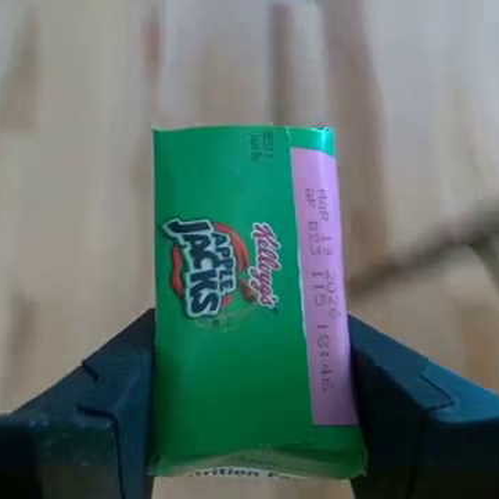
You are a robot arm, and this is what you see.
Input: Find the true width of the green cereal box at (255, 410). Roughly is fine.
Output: Around 0.03 m.
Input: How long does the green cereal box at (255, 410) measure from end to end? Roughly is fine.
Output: Around 0.06 m.
